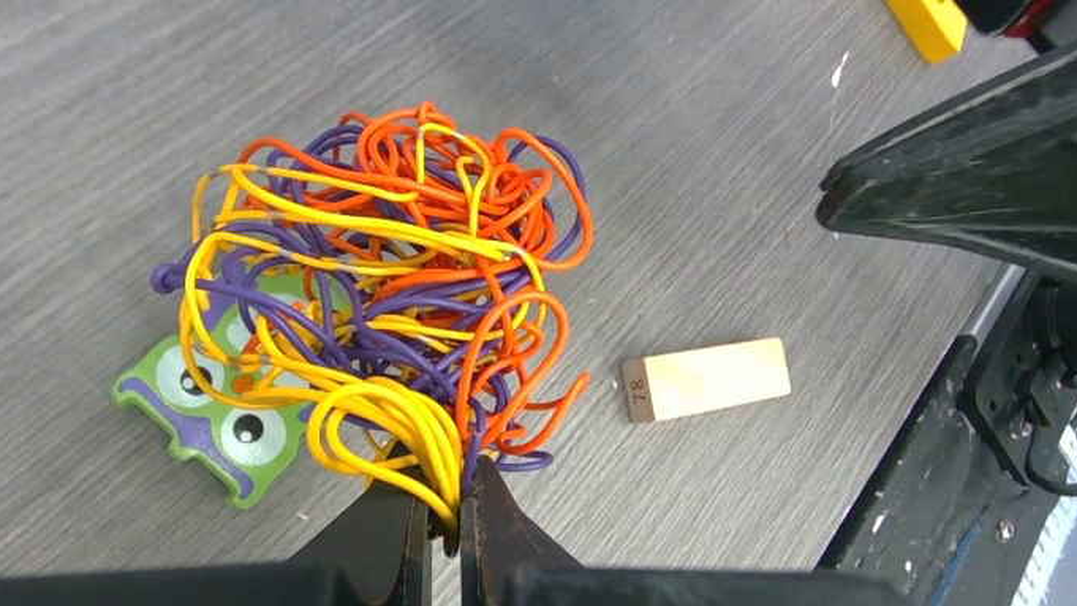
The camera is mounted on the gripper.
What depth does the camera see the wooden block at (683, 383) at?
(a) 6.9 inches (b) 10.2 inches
(b) 10.2 inches
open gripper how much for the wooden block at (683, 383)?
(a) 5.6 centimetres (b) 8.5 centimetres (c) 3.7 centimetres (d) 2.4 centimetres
(d) 2.4 centimetres
